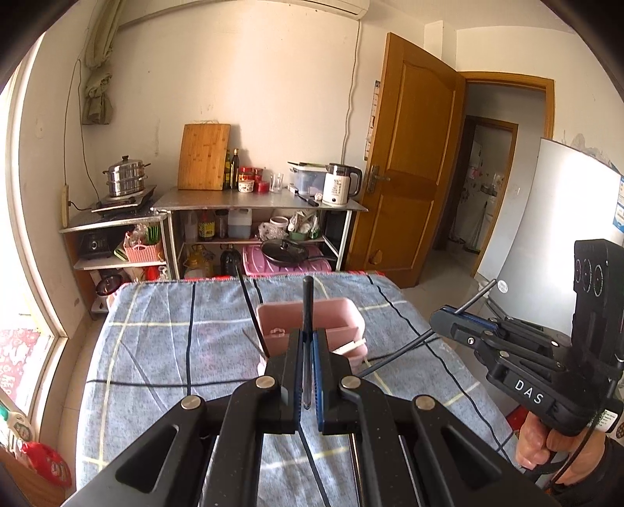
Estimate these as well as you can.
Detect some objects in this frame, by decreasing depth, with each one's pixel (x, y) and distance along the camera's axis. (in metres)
- pink tray: [255, 263]; 1.463 m
- black frying pan: [283, 252]; 1.444 m
- clear plastic storage box: [309, 181]; 1.428 m
- dark glass bottle: [227, 183]; 1.423 m
- dark glass bottle: [234, 163]; 1.377 m
- wooden door: [417, 129]; 1.273 m
- wooden cutting board: [203, 152]; 1.266 m
- white electric kettle: [337, 180]; 1.244 m
- pink plastic basket: [139, 253]; 1.057 m
- pink plastic basket: [343, 323]; 0.387 m

